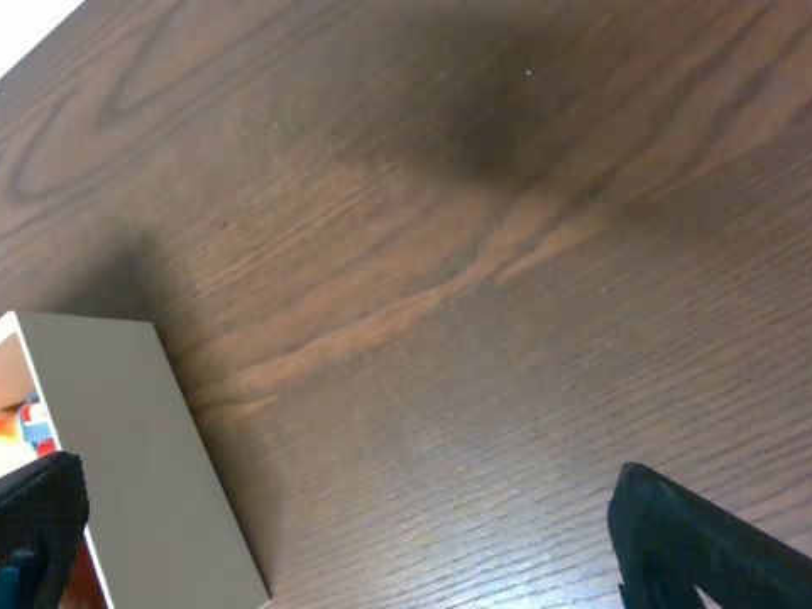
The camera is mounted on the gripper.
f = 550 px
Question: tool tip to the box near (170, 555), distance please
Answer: 207mm

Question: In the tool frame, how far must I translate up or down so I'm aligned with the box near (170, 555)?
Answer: 149mm down

